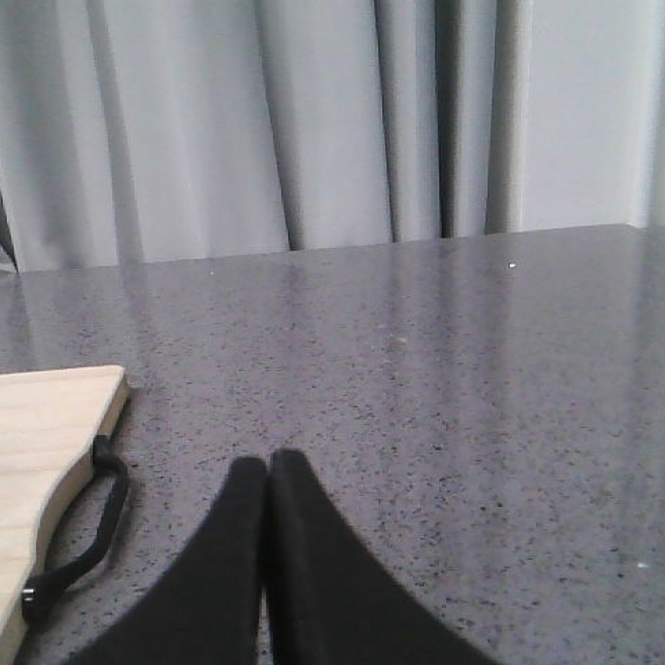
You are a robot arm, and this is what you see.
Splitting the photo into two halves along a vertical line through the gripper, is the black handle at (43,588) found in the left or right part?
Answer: left
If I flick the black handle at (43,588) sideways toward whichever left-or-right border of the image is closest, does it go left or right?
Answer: left
